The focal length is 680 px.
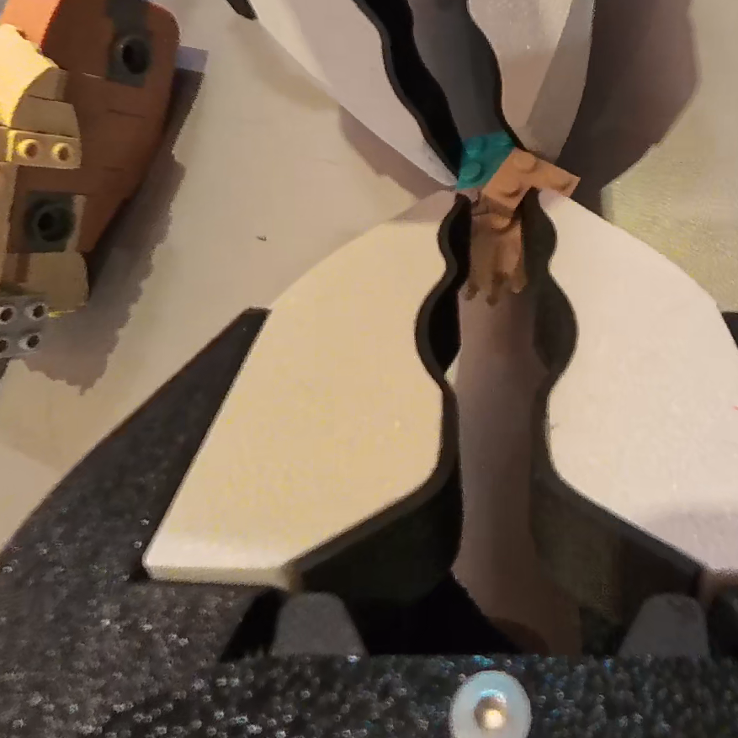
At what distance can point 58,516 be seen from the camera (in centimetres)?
7.8

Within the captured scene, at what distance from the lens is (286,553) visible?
7.0cm

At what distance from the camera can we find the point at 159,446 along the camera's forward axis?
0.082 metres

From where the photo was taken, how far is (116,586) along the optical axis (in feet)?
0.232

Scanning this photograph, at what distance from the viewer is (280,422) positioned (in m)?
0.083
